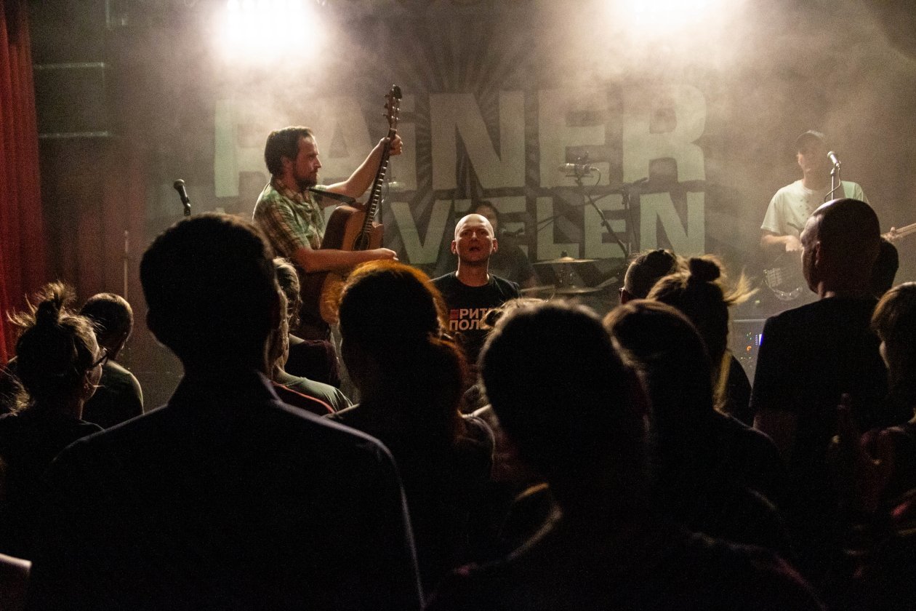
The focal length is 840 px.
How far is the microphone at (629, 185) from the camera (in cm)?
849.2
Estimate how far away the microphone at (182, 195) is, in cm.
474.6
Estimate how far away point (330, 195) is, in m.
5.09
